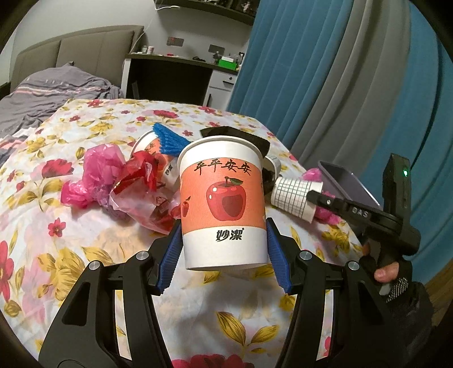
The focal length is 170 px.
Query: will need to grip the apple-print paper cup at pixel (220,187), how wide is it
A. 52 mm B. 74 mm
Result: A
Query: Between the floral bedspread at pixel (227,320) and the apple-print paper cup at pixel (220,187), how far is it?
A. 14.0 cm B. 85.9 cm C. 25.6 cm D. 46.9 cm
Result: A
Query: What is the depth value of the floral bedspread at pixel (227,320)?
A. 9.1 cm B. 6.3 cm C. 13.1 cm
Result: C
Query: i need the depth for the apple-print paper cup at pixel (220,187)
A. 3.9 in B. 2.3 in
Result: A
